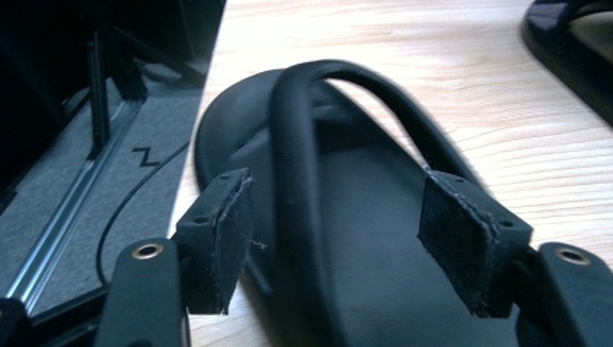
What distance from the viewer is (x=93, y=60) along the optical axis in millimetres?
1073

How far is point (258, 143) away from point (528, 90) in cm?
22.1

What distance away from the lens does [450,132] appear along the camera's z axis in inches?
8.70

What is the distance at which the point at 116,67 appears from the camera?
44.67 inches

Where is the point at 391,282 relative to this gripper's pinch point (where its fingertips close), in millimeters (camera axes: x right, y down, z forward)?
(29, 42, 29)

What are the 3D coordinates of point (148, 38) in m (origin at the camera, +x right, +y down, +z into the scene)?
(-0.617, -0.527, 1.211)

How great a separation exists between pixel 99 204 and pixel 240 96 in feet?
2.950

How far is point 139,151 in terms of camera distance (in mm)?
1054

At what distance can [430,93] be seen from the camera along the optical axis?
0.828 ft

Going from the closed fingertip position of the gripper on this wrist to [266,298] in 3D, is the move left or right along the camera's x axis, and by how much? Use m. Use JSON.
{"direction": "left", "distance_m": 0.027}

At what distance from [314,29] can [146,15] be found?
1.108 m

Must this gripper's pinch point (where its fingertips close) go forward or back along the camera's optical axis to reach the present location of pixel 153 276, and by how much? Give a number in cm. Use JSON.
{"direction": "back", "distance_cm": 5.5}

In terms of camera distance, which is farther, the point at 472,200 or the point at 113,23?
the point at 113,23

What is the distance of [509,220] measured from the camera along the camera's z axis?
7.1cm

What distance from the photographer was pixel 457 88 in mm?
255

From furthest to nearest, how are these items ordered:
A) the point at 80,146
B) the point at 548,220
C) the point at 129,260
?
the point at 80,146 > the point at 548,220 > the point at 129,260

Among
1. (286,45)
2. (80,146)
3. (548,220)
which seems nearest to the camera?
(548,220)

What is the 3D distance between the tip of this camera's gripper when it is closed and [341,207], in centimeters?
6.7

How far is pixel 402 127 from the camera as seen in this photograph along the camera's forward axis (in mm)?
217

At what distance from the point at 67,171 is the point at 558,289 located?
1.250 metres

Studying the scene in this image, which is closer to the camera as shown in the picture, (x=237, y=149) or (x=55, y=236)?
(x=237, y=149)

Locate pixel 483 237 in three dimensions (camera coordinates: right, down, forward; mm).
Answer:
(40, 15, 71)

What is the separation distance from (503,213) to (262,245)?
0.111 metres

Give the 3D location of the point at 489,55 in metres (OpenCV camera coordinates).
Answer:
(0.170, -0.110, 0.289)

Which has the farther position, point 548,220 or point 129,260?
point 548,220

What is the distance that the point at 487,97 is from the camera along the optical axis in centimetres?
24.7

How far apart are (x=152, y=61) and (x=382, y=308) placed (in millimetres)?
1322
